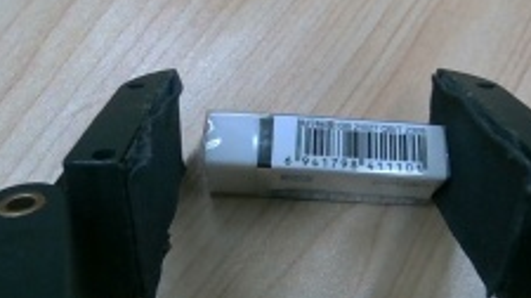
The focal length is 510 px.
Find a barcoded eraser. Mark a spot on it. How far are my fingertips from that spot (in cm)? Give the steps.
Where the fingertips would meet: at (317, 154), depth ≈ 11.2 cm
Barcoded eraser: at (326, 157), depth ≈ 8.6 cm
Forward = object depth − fingertip depth = 8.6 − 11.2 = -2.6 cm
Right of the fingertips ≈ -0.1 cm
Down from the fingertips ≈ -0.1 cm
Total distance = √(forward² + right² + down²) = √((-2.6)² + (-0.1)² + (-0.1)²) = 2.6 cm
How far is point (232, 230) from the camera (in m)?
0.102
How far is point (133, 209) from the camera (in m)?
0.071
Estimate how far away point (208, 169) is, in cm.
8.5
